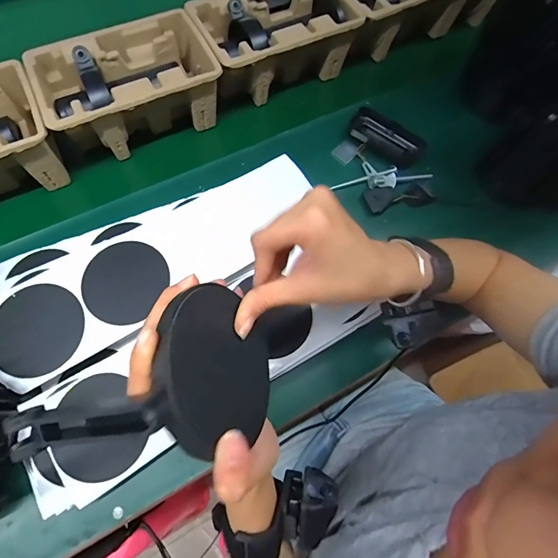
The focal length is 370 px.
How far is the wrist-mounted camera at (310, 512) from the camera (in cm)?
29.5
